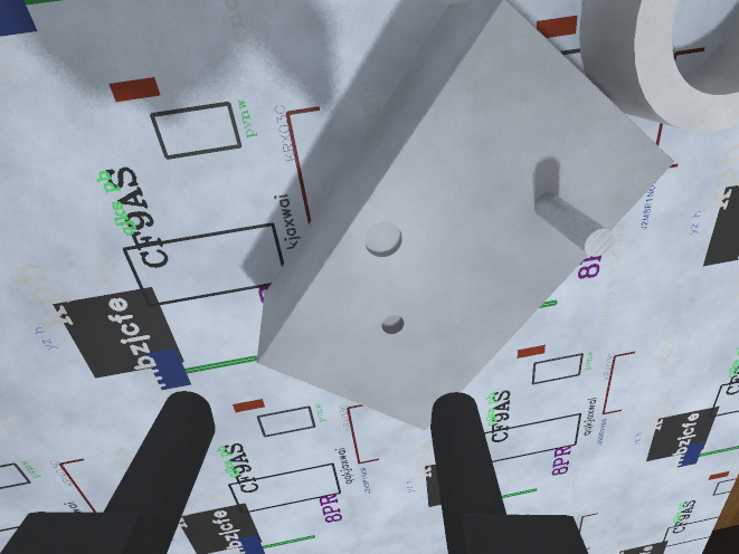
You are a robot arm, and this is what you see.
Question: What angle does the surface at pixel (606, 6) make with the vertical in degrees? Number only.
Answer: 0

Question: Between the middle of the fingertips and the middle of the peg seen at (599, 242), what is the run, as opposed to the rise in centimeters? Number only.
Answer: 12

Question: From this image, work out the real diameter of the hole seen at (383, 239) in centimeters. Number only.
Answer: 2

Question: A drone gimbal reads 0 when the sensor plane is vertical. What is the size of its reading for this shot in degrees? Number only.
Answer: 61

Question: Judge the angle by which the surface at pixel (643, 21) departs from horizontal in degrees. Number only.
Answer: 1

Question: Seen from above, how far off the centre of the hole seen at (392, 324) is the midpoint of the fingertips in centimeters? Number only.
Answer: 6

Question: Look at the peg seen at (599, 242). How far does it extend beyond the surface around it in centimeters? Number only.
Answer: 4

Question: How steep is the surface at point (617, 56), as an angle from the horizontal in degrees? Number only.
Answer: 90

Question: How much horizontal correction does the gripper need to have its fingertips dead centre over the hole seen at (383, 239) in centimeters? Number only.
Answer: 4

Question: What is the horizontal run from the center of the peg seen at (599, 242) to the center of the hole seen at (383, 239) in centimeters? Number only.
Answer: 8

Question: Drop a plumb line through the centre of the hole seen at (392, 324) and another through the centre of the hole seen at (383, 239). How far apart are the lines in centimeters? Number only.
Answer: 5

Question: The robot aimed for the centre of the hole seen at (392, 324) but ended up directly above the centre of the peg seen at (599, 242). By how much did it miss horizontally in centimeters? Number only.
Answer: 10

